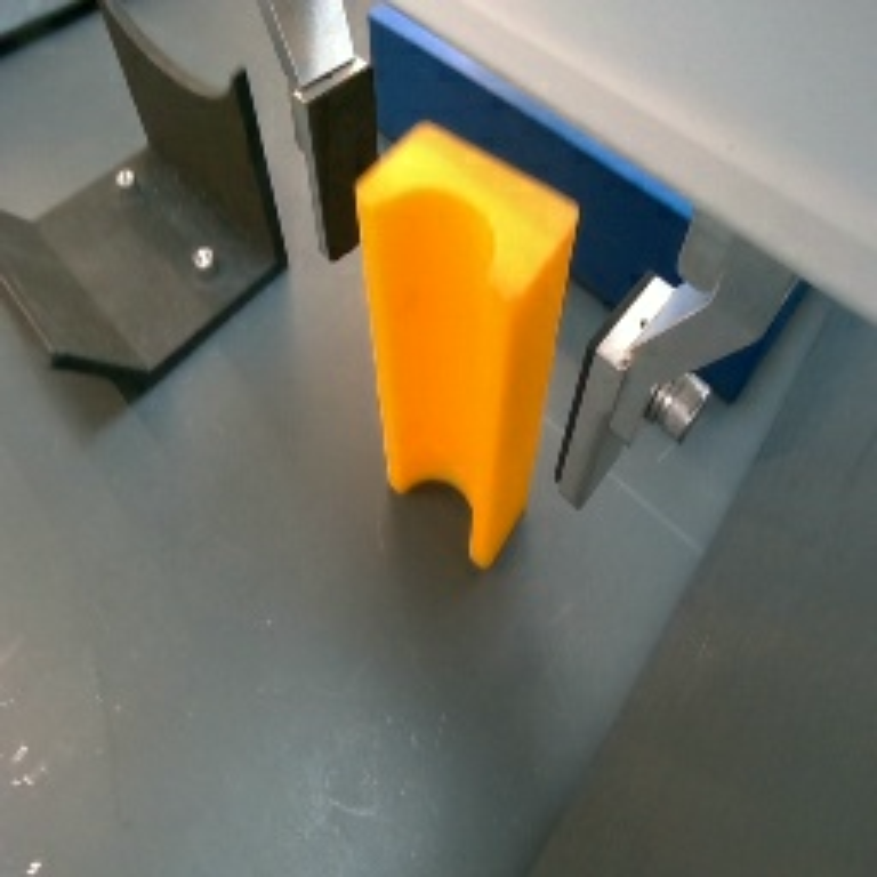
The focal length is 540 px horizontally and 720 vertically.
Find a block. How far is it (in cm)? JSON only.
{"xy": [464, 255], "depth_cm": 13.7}
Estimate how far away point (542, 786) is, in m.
0.16
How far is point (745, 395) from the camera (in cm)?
22.6
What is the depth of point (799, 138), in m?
0.06
